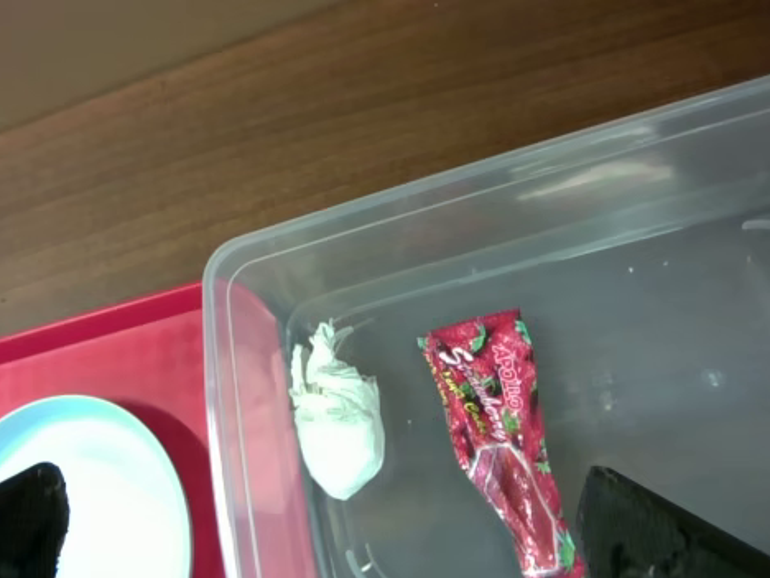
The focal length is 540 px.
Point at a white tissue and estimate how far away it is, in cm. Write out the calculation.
Location: (333, 394)
Opposite edges: (322, 323), (351, 493)
Size in pixels = √((351 - 322)² + (493 - 323)²) = 172 px
Physical size ≈ 9.0 cm
Distance = focal length × physical size / size in pixels = 540 × 9.0 / 172 = 28.3 cm
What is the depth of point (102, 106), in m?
0.456
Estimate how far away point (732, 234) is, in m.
0.283
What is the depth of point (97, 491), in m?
0.323
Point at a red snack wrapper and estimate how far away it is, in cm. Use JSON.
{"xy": [476, 351], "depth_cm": 28.2}
